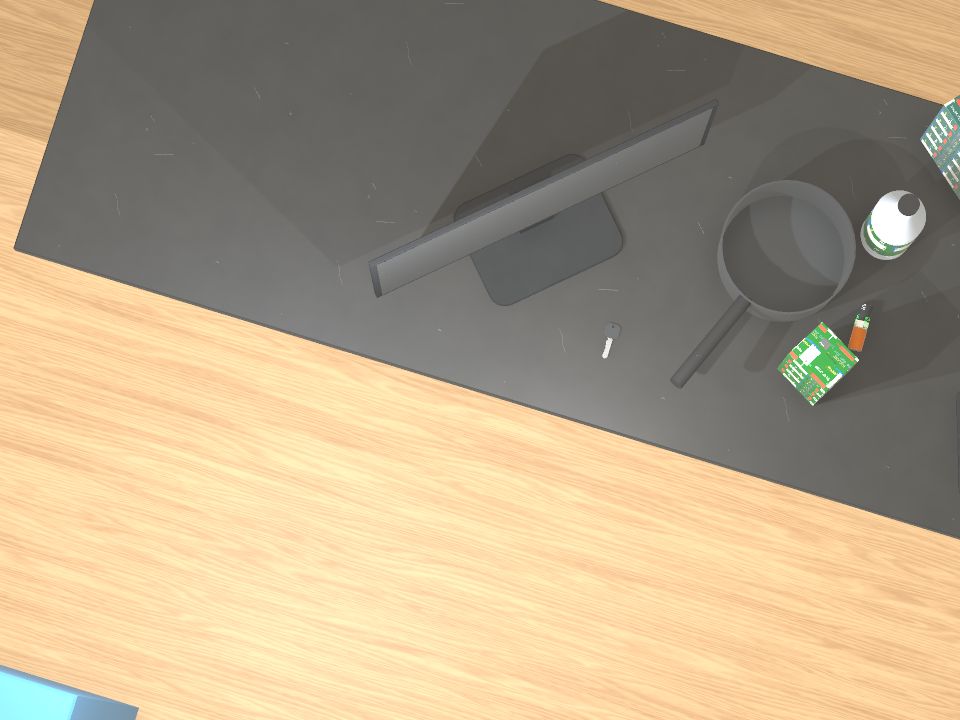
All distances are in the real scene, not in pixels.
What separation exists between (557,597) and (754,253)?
926mm

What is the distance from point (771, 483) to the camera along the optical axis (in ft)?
20.237

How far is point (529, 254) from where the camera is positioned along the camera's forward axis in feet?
17.913

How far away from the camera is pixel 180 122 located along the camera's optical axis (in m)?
5.492

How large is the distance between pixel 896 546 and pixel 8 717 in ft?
5.594

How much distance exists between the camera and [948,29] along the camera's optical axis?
6257 millimetres

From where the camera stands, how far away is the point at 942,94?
6.244 metres

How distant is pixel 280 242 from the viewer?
5.472 meters

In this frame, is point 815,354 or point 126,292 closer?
point 815,354

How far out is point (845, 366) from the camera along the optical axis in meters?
5.253

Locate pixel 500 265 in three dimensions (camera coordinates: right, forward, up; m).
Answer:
(0.031, 5.458, 0.142)

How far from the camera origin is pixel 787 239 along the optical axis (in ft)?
17.942

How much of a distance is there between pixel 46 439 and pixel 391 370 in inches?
23.53

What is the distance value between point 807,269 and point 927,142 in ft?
0.858

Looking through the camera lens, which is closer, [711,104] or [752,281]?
[711,104]

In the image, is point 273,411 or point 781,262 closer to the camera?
point 781,262

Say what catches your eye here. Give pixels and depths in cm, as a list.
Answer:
- box (817, 363): 525.4 cm
- battery (860, 327): 543.7 cm

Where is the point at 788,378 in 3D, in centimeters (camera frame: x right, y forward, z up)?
(46.1, 543.1, -2.8)
